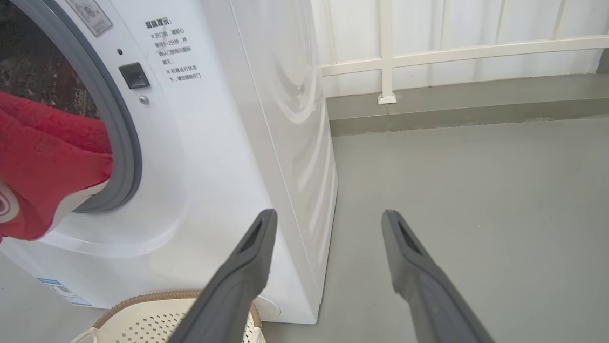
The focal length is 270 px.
depth of the point at [65, 246] ... 0.43 m
extra camera distance the point at [331, 317] compared to the point at [130, 112] ... 0.20 m
the point at [460, 87] depth value ... 1.02 m
the point at [406, 154] range from camera ... 0.85 m
the point at [603, 55] camera depth ... 0.87 m
depth reading for the point at [298, 338] ... 0.46 m
